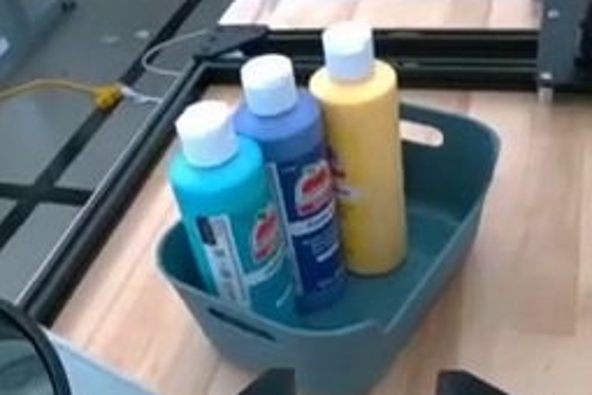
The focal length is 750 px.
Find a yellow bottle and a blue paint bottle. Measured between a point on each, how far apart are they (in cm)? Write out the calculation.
Yellow bottle: at (354, 87), depth ≈ 41.5 cm
Blue paint bottle: at (277, 119), depth ≈ 40.7 cm
Offset in the image plane ≈ 4.6 cm
Depth offset = 41.5 - 40.7 = 0.8 cm
Straight-line distance = sqrt(offset in the image plane^2 + depth offset^2) = sqrt(4.6^2 + 0.8^2) = 4.7 cm
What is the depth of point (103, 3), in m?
3.022
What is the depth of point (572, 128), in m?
0.593
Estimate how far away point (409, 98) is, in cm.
65.5
